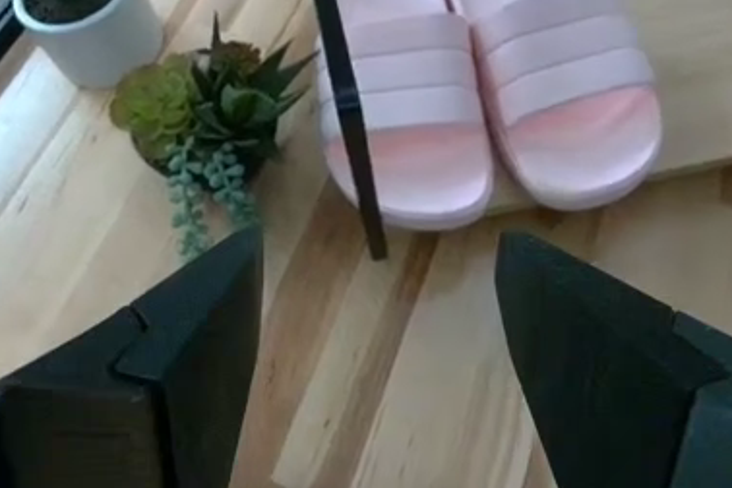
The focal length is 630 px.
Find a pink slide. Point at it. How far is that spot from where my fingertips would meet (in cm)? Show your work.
Where the fingertips would meet: pixel (393, 263), depth ≈ 11.0 cm
Pink slide: pixel (566, 70), depth ≈ 36.3 cm
Ahead = object depth - fingertip depth = 36.3 - 11.0 = 25.3 cm
Right of the fingertips ≈ 12.3 cm
Down from the fingertips ≈ -6.7 cm
Total distance = sqrt(ahead^2 + right^2 + down^2) = sqrt(25.3^2 + 12.3^2 + (-6.7)^2) = 28.9 cm
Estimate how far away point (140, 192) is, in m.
0.471
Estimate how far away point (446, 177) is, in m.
0.361
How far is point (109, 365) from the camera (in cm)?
6.2
